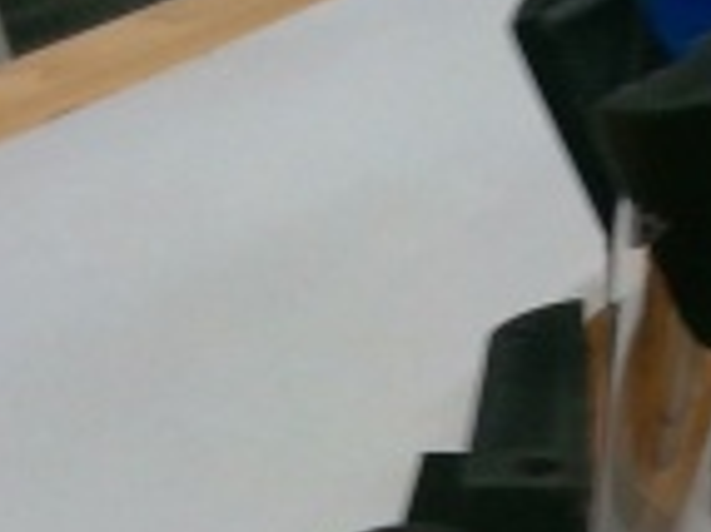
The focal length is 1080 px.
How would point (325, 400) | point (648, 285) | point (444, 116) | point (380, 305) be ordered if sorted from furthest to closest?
point (444, 116)
point (380, 305)
point (325, 400)
point (648, 285)

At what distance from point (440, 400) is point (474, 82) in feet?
0.631

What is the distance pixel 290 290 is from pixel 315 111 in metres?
0.115

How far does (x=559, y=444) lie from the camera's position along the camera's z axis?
0.250ft

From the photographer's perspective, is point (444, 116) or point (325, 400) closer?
point (325, 400)

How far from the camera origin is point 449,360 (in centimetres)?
31.3

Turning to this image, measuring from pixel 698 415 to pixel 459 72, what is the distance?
1.304ft

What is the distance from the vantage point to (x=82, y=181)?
41.0cm

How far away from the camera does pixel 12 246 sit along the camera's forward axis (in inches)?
14.95

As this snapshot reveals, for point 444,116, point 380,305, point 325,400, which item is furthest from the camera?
point 444,116

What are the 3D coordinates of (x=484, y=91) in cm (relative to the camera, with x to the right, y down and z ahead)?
(5.4, -7.0, 44.4)

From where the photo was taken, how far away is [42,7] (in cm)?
216.0

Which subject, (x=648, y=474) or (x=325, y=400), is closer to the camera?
(x=648, y=474)

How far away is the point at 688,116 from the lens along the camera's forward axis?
6.2 cm

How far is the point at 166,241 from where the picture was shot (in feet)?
1.229

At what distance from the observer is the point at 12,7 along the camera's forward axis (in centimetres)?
216.5

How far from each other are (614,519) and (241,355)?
0.806 ft

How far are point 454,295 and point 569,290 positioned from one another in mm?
36

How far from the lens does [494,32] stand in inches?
19.29

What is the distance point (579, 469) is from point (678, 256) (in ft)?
0.055

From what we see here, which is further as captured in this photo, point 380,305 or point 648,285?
point 380,305

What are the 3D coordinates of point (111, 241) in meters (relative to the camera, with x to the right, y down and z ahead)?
(-0.077, -0.007, 0.377)

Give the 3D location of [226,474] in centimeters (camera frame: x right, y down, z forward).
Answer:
(-3.2, 5.4, 28.5)
